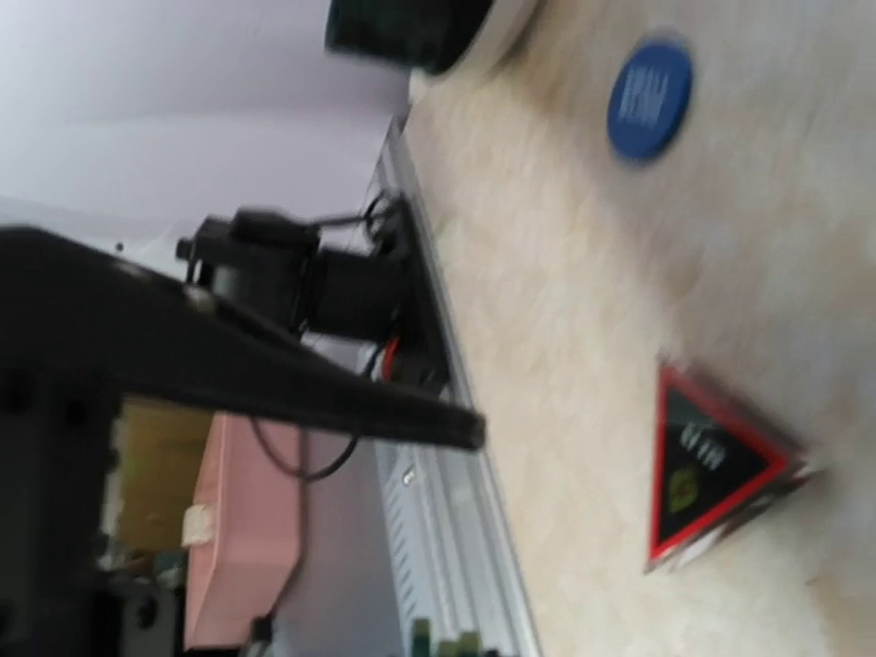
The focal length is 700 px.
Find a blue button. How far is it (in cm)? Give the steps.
Position in the image: (649, 101)
Opposite edges: (630, 159), (669, 39)
Size in the image = sqrt((669 - 630)^2 + (159 - 39)^2) = 126 px
Actual size: about 4.7 cm
Depth = focal length * actual size / size in the image = 700 * 4.7 / 126 = 26.1 cm
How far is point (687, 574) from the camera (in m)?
0.196
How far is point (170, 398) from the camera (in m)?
0.097
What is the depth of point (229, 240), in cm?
39.2
